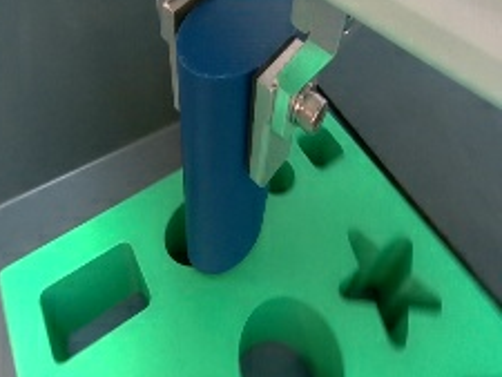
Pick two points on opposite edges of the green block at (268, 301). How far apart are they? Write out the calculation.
Physical size ≈ 26.6 cm
Edge pixels: (3, 301), (489, 301)
Size in pixels = 489 - 3 = 486 px
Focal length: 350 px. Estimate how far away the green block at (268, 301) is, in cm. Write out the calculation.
Depth = focal length · physical size / size in pixels = 350 · 26.6 / 486 = 19.2 cm
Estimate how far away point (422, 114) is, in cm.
27.6
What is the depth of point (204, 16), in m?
0.128
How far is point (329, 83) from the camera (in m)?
0.335
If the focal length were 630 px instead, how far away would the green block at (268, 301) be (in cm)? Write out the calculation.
Depth = focal length · physical size / size in pixels = 630 · 26.6 / 486 = 34.5 cm
